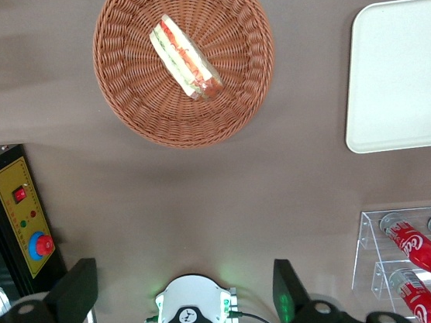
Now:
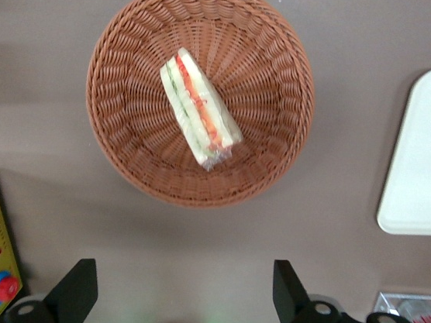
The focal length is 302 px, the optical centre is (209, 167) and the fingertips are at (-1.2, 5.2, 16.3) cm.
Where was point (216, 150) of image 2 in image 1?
[199, 82]
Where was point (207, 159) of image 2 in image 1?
[194, 92]
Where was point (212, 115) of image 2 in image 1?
[193, 59]
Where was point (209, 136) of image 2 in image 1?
[193, 74]
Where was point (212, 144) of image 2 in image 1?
[196, 79]
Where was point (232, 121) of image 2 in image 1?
[211, 67]
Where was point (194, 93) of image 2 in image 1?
[177, 45]
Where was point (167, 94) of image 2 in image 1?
[158, 53]
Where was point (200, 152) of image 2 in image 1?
[188, 87]
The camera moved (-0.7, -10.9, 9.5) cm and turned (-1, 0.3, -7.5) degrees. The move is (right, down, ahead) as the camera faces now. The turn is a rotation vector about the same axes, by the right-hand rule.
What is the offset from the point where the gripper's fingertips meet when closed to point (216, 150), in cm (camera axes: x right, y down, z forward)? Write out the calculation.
Match in image 1: (199, 82)
Lens distortion: small
Corrected for the turn = (199, 82) rotated by (1, -0.3, 7.5) degrees = (209, 76)
Disparity in y = 76 - 150 = -74 px
Pixels from centre = 76 - 167 = -91 px
Depth = (focal length * move down - pixels from centre * move ahead) / disparity = (302 * (-10.9) - (-91) * 9.5) / (-74) = (-3291.8 - (-864.5)) / (-74) = -2427.3 / (-74) = 32.8 cm
Right of the camera = (x - centre x) * depth / focal length = (216 - 209) * 32.8 / 302 = 0.8 cm
Down from the camera = (y - centre y) * depth / focal length = (150 - 167) * 32.8 / 302 = -1.8 cm
Offset = (right, down, depth) - fingertips = (0.8, -1.8, 32.8) - (-1.2, 5.2, 16.3) = (2.0, -7.0, 16.5) cm
Would closing now pinch that exact spot? no
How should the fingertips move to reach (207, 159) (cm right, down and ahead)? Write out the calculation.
Match in image 1: (194, 92)
Lens distortion: small
Corrected for the turn = (194, 92) rotated by (1, -0.3, 7.5) degrees = (203, 85)
Disparity in y = 85 - 159 = -74 px
Pixels from centre = 85 - 167 = -82 px
Depth = (focal length * move down - pixels from centre * move ahead) / disparity = (302 * (-10.9) - (-82) * 9.5) / (-74) = (-3291.8 - (-779)) / (-74) = -2512.8 / (-74) = 34.0 cm
Right of the camera = (x - centre x) * depth / focal length = (207 - 209) * 34.0 / 302 = -0.2 cm
Down from the camera = (y - centre y) * depth / focal length = (159 - 167) * 34.0 / 302 = -0.9 cm
Offset = (right, down, depth) - fingertips = (-0.2, -0.9, 34.0) - (-1.2, 5.2, 16.3) = (1.0, -6.1, 17.7) cm
Would closing now pinch that exact spot? no
